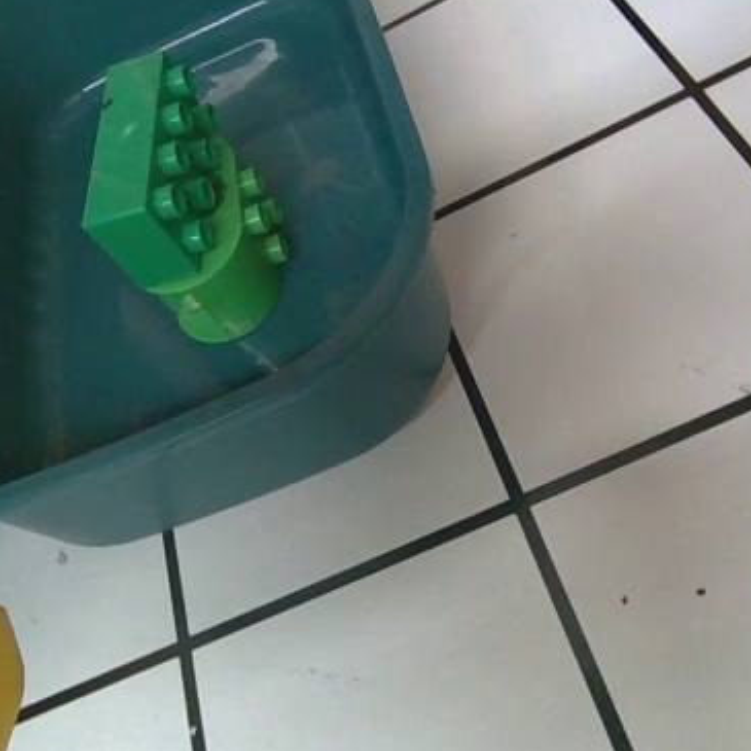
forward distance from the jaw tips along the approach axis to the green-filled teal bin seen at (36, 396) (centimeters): 16.7
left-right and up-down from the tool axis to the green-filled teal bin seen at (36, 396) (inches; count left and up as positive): (4.6, -2.5)
